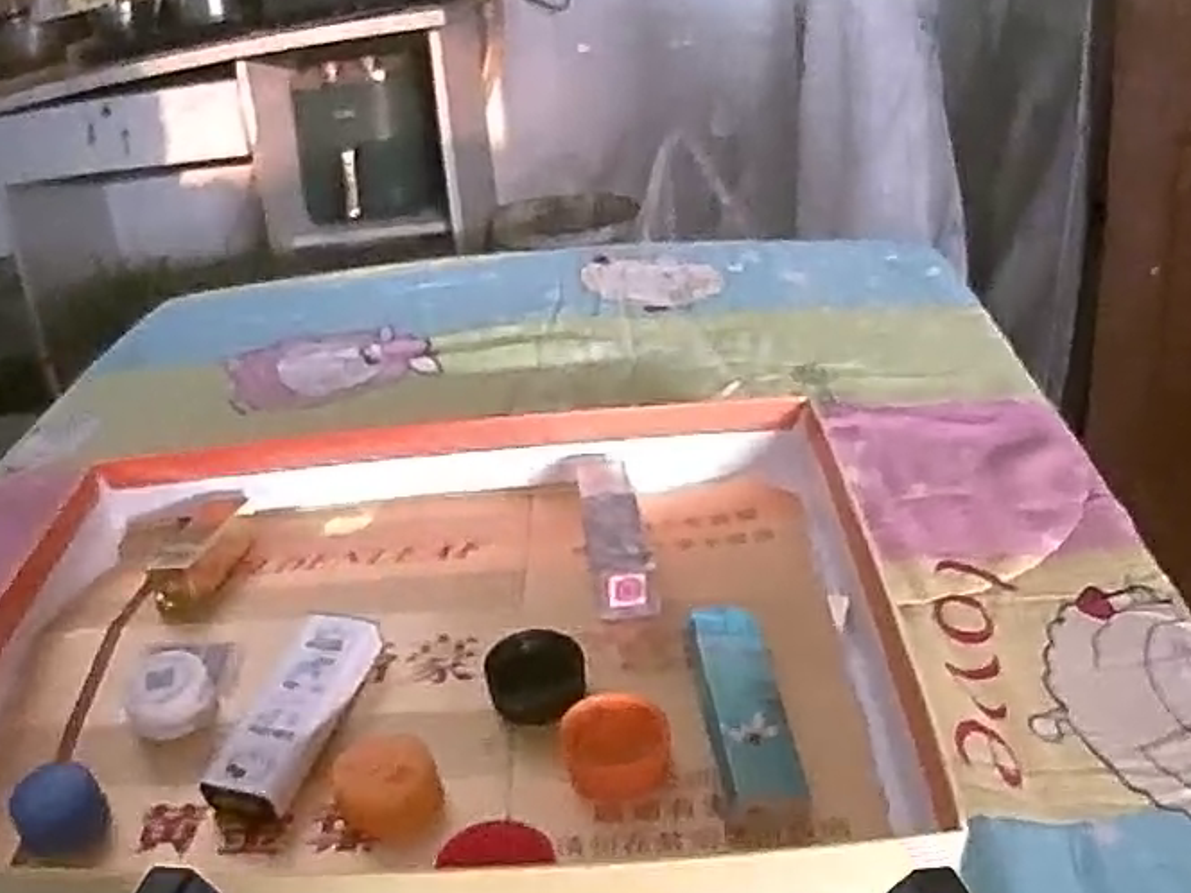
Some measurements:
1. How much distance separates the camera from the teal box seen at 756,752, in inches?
11.6
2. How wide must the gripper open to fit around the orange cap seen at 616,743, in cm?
3.0
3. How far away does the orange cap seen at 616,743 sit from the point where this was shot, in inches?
12.0
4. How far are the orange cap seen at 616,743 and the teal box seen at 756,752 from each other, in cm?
3.9
